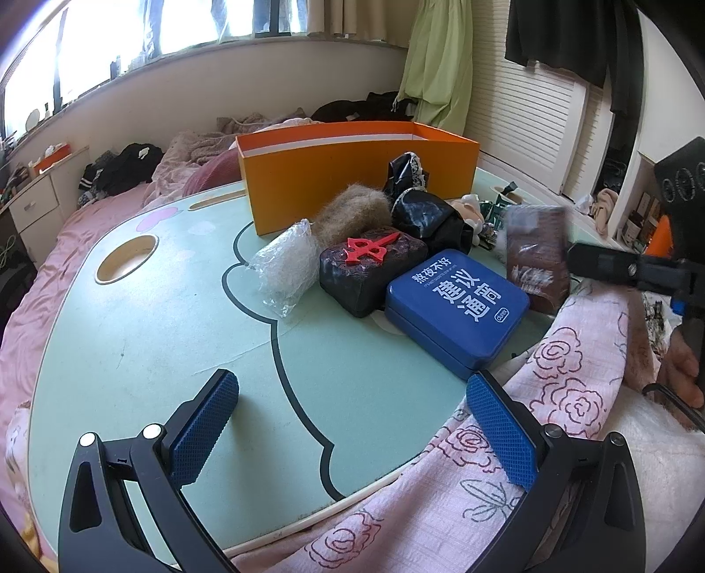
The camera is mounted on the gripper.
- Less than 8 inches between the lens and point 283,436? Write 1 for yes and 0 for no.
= 1
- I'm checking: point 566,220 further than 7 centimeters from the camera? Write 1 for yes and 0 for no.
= 1
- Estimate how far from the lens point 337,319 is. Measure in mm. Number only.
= 154
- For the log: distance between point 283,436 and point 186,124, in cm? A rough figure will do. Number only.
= 155
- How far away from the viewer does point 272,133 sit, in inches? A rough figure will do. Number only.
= 11
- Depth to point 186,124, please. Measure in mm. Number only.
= 1024
